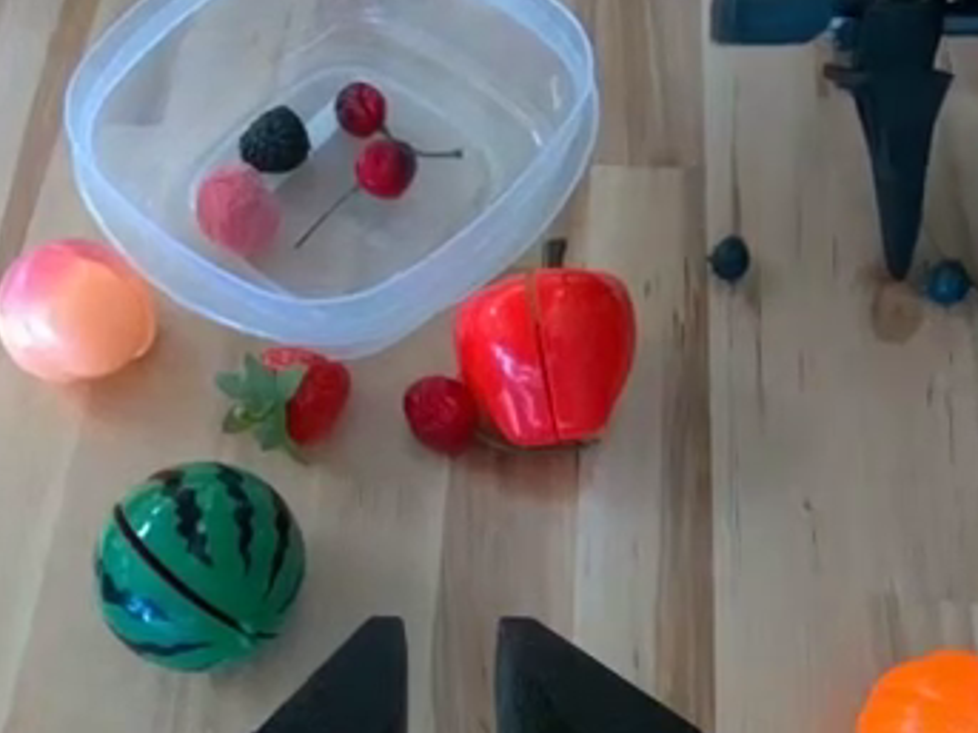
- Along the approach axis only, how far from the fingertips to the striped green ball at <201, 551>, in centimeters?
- Approximately 13.5 centimeters
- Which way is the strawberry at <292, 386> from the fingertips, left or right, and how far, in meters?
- Left by 0.041 meters
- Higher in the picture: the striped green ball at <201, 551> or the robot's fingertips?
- The striped green ball at <201, 551>
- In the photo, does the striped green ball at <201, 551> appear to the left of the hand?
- Yes
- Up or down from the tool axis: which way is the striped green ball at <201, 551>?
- Down
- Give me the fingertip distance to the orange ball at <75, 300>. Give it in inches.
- Approximately 9.7 inches
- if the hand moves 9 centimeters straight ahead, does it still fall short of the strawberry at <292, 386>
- Yes
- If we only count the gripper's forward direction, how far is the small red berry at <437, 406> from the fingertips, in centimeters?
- Approximately 20.3 centimeters
